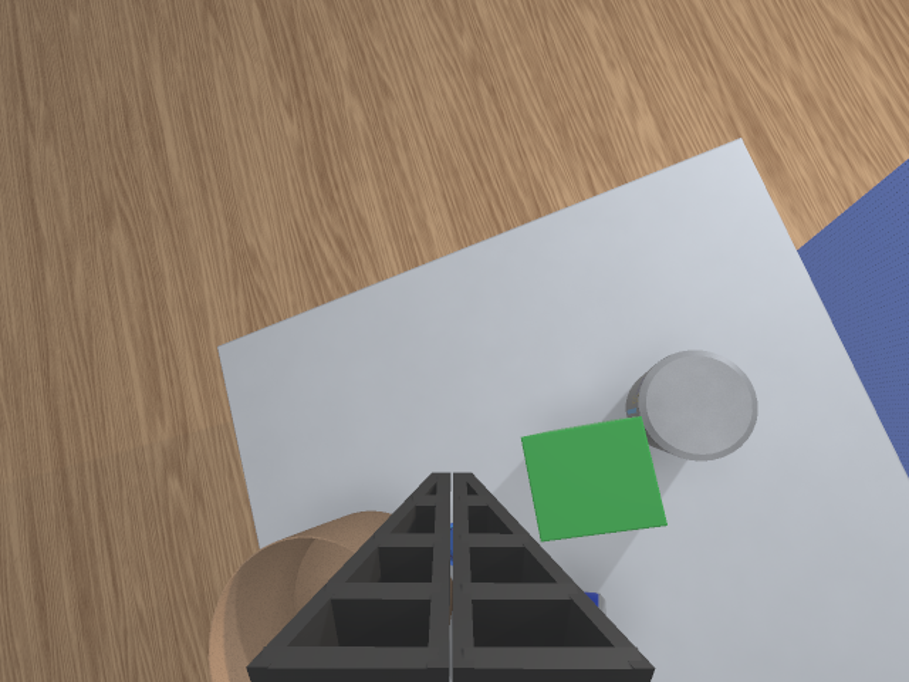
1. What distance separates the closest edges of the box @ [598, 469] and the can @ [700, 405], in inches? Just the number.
0.3
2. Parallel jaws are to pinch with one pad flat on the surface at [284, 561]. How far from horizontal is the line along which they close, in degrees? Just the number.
0
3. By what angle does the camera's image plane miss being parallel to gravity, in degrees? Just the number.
73
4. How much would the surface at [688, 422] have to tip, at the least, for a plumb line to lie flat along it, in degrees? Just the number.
90
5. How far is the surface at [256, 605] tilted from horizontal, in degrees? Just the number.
90
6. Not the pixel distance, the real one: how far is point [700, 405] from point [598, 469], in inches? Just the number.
4.3
